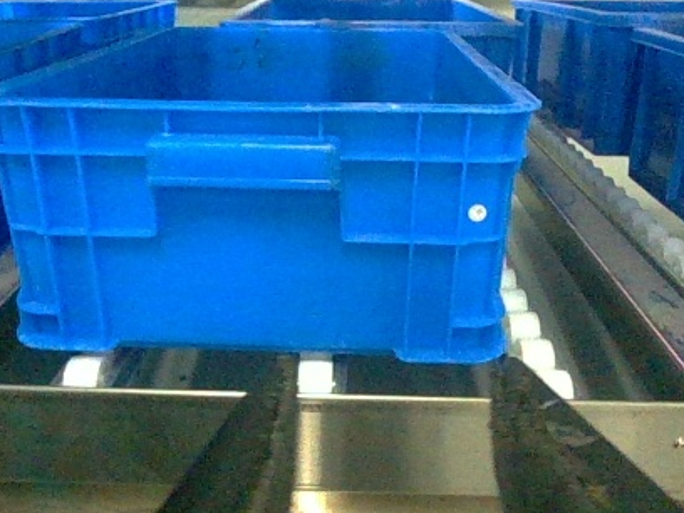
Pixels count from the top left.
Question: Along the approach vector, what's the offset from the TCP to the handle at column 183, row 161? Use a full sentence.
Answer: The remaining forward travel before the fingers are even with the handle at column 183, row 161 is 25.0 cm.

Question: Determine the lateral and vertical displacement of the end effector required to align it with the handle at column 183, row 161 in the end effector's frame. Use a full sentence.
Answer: The sideways and vertical offset from the gripper's axis to the handle at column 183, row 161 is 8.9 cm to the left and 7.7 cm down.

